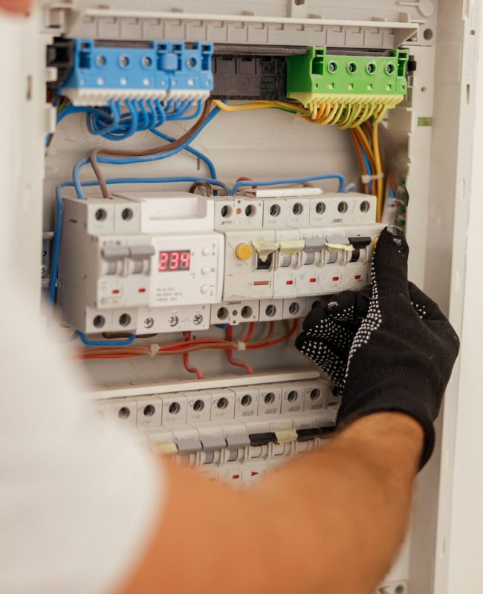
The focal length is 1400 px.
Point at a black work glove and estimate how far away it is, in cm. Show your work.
Location: (385, 344)
Edges: (383, 231), (423, 465)
Apparent span = √((423 − 383)² + (465 − 231)²) = 237 px
Real span ≈ 17.4 cm
Distance = focal length × real span ÷ apparent span = 1400 × 17.4 ÷ 237 = 102.8 cm
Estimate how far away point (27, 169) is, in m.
0.919
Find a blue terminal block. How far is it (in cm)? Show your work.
Location: (138, 72)
Edges: (68, 75), (209, 69)
Apparent span = √((209 − 68)² + (75 − 69)²) = 141 px
Real span ≈ 9.6 cm
Distance = focal length × real span ÷ apparent span = 1400 × 9.6 ÷ 141 = 95.3 cm
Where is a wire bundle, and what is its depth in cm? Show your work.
Location: (188, 346)
Edges: (74, 357), (293, 335)
Apparent span = √((293 − 74)² + (357 − 335)²) = 220 px
Real span ≈ 16.8 cm
Distance = focal length × real span ÷ apparent span = 1400 × 16.8 ÷ 220 = 106.9 cm
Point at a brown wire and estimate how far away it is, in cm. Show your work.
Location: (144, 152)
Edges: (95, 173), (208, 115)
Apparent span = √((208 − 95)² + (173 − 115)²) = 127 px
Real span ≈ 9.5 cm
Distance = focal length × real span ÷ apparent span = 1400 × 9.5 ÷ 127 = 104.7 cm
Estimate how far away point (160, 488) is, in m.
0.660
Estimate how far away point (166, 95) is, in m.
0.962
